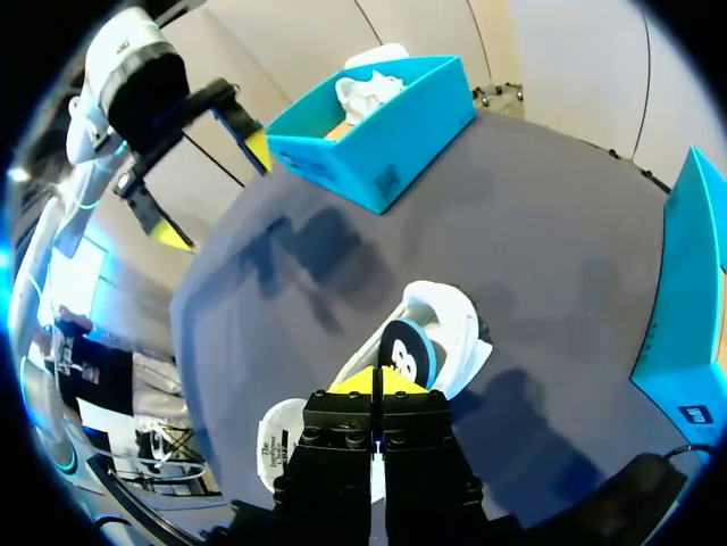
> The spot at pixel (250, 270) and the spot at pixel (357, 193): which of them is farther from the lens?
the spot at pixel (250, 270)
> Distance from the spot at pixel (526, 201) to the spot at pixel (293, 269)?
37.9 centimeters
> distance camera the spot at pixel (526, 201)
26.7 centimeters
